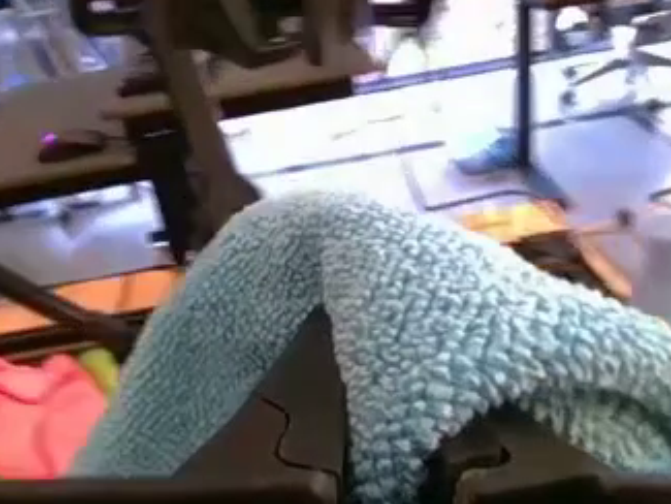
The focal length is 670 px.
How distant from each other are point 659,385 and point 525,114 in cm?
291.5

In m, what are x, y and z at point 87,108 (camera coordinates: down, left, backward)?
(-0.290, 0.500, -1.308)

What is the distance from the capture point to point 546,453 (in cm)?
6.4

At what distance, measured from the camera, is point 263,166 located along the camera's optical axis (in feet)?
10.32

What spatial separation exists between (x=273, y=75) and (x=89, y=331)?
0.59 metres

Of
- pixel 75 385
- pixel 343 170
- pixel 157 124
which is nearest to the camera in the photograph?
pixel 75 385

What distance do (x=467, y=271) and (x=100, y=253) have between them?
9.101 feet

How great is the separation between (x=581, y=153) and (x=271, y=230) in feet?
10.12

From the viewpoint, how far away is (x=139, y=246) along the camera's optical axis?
2.69 m

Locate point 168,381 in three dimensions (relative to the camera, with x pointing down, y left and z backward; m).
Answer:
(0.022, 0.029, -0.115)

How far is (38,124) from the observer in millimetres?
1274

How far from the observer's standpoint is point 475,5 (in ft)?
11.33

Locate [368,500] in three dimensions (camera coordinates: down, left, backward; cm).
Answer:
(2.5, -0.3, -6.8)

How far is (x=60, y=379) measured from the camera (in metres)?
0.66

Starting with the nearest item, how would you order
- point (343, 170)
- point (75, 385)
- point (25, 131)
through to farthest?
point (75, 385) → point (25, 131) → point (343, 170)

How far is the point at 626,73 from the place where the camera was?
3.44 meters

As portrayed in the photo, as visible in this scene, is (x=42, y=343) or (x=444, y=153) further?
(x=444, y=153)

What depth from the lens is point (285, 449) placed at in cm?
6.3

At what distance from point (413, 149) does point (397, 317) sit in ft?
10.34

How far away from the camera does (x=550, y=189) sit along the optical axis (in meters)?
2.73

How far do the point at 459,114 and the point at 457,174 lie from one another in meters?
0.58

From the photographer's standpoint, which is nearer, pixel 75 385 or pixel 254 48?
pixel 254 48

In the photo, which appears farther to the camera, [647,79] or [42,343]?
[647,79]
